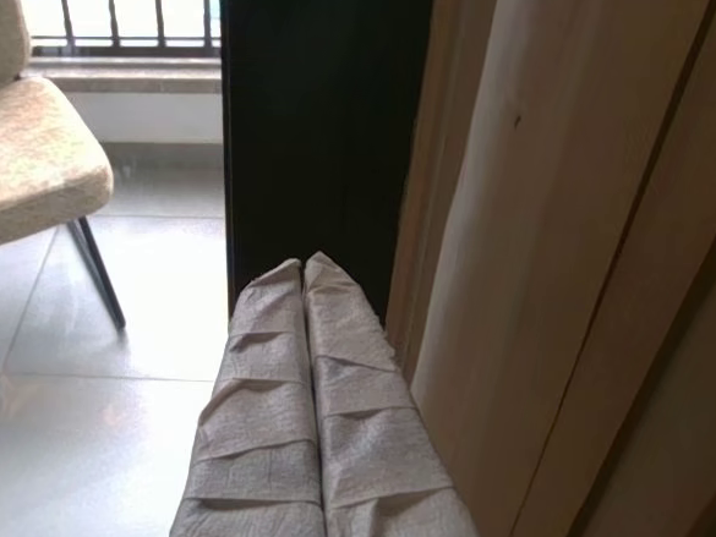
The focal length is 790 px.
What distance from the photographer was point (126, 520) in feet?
4.18

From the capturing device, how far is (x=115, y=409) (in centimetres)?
145.6

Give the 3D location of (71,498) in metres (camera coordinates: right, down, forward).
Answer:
(-0.501, 0.407, 1.300)

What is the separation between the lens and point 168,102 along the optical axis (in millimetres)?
1988

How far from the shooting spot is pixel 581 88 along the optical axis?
234mm

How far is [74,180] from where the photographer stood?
1385 millimetres

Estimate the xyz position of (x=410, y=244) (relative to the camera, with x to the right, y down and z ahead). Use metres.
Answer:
(0.033, -0.014, 0.531)

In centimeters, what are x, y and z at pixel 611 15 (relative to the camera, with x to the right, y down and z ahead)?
(6.5, -6.5, 22.2)

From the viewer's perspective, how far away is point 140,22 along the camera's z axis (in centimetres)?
198.2

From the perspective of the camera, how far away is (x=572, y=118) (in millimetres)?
239

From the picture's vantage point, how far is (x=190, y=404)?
4.857 ft

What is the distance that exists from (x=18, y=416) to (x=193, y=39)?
106.8 centimetres

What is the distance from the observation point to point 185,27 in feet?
6.54

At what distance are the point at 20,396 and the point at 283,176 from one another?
3.844 ft
